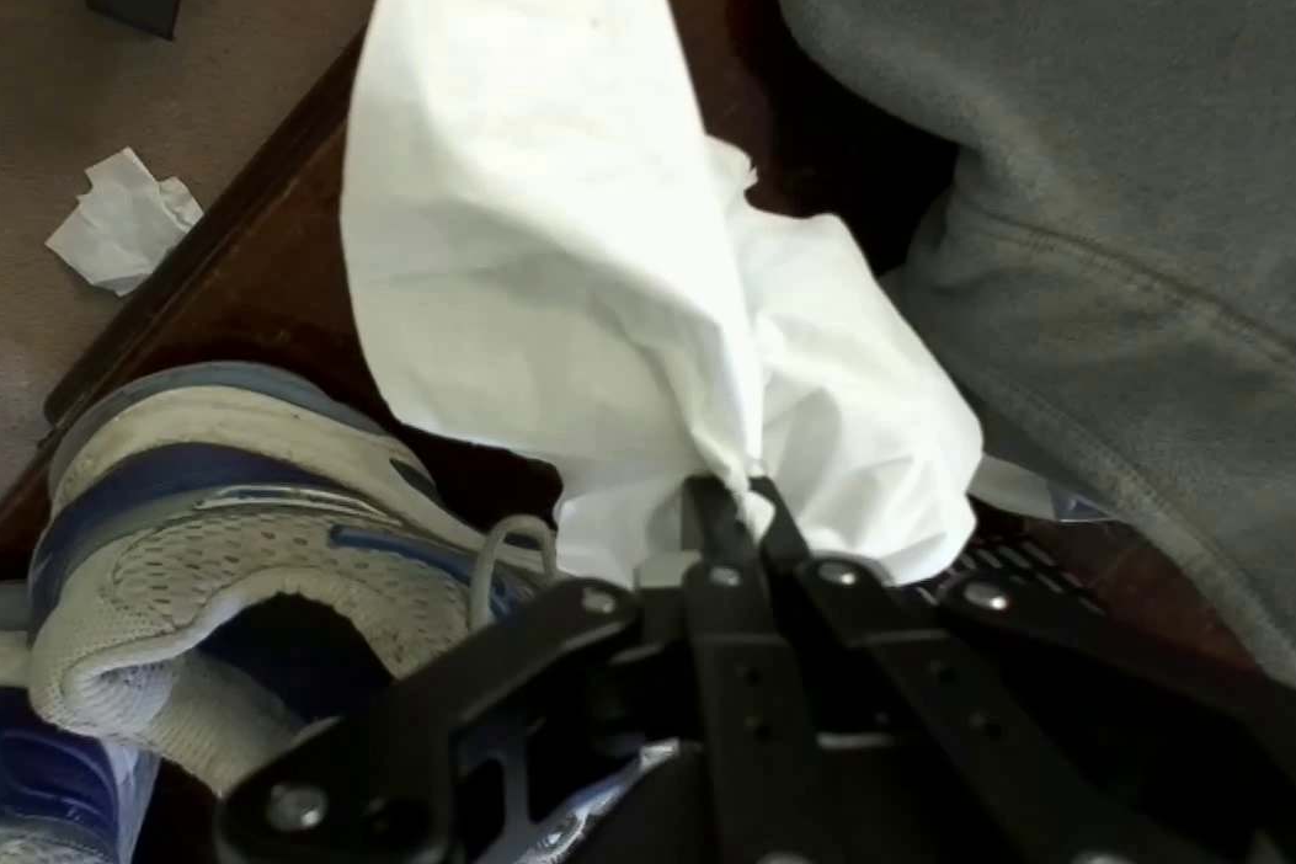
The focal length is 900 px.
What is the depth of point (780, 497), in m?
0.16
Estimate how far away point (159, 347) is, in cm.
26.5
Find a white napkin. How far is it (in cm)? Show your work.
Location: (137, 213)
Opposite edges: (78, 271), (155, 180)
Size in the image = √((155 - 78)² + (271 - 180)²) = 119 px
Real size ≈ 14.1 cm
Depth = focal length × real size / size in the image = 900 × 14.1 / 119 = 106.6 cm
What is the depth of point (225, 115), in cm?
99.3
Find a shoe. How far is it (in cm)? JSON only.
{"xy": [256, 582], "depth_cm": 21.0}
